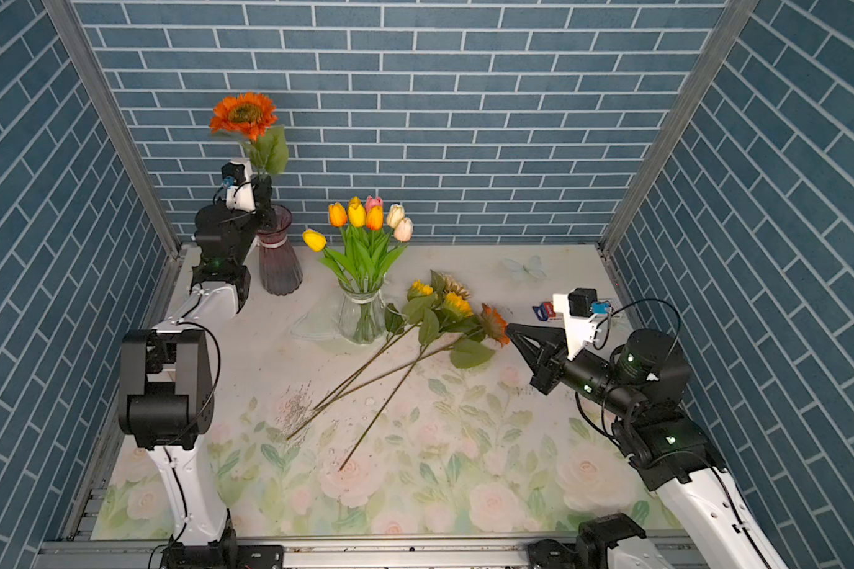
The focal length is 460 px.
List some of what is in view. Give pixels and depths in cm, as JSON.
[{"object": "white tulip", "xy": [395, 214], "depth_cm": 86.9}, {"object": "red orange tulip", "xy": [373, 215], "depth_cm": 84.4}, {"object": "orange yellow tulip", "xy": [357, 211], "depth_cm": 86.3}, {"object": "clear glass vase", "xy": [362, 319], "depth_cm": 101.2}, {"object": "beige daisy flower", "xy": [450, 284], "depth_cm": 106.7}]
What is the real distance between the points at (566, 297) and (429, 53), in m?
0.564
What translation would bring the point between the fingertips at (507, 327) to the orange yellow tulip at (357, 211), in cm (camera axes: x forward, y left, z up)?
17.1, 23.5, 20.3
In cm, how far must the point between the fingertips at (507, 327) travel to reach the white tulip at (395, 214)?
31.2
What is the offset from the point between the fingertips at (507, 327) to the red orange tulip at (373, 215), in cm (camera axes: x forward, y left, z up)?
15.2, 20.4, 19.2
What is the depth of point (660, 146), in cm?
101.7
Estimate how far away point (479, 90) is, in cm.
93.8
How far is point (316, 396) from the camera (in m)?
0.955
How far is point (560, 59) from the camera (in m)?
0.891
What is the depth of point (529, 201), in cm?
116.3
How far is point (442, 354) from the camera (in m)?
1.014
